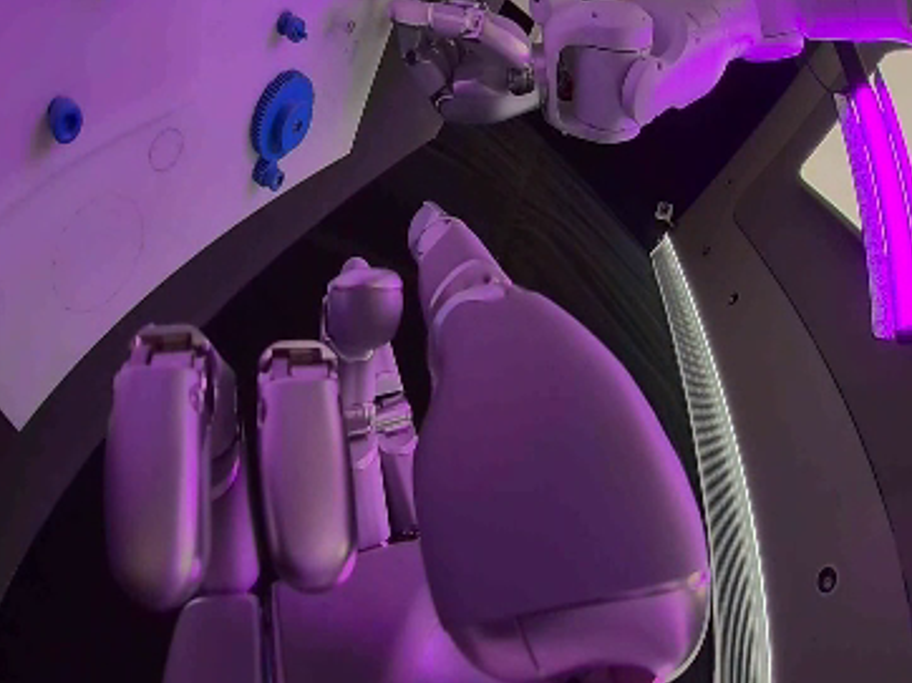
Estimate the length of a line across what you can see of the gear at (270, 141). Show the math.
Real size ≈ 7.7 cm
Edge pixels: (252, 178), (303, 76)
Apparent size = √((303 − 252)² + (178 − 76)²) = 114 px
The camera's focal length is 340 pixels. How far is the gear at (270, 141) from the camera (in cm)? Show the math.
Depth = focal length × real size ÷ apparent size = 340 × 7.7 ÷ 114 = 23.0 cm
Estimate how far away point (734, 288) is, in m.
1.749
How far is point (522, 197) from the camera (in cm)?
155.0
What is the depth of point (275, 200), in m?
0.321
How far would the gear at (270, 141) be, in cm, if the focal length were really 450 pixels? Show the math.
Depth = focal length × real size ÷ apparent size = 450 × 7.7 ÷ 114 = 30.4 cm
